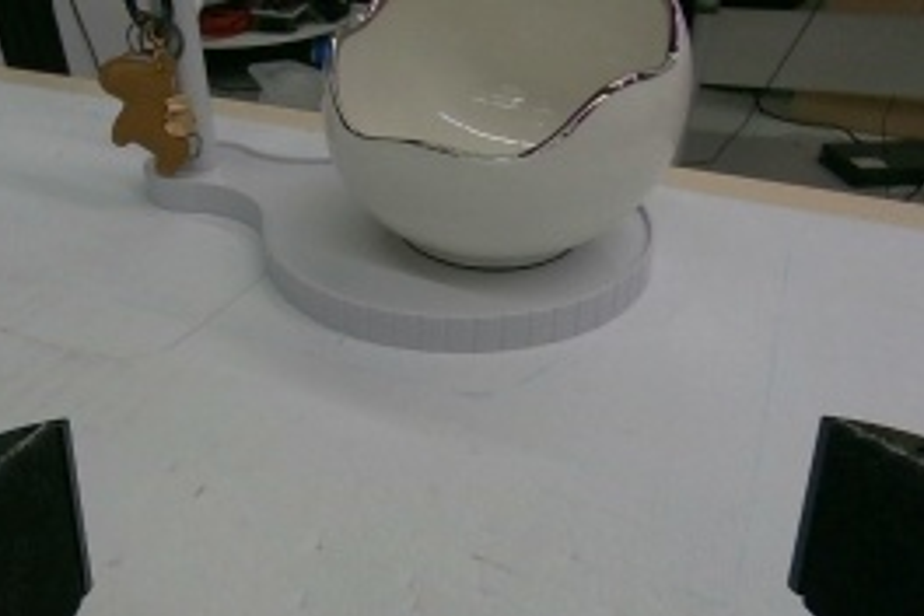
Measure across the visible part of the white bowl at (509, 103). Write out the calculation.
True size ≈ 12.3 cm
Edges: (327, 134), (680, 134)
Apparent size = 680 - 327 = 353 px
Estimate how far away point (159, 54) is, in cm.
34.1
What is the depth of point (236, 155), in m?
0.397
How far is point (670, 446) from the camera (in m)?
0.238
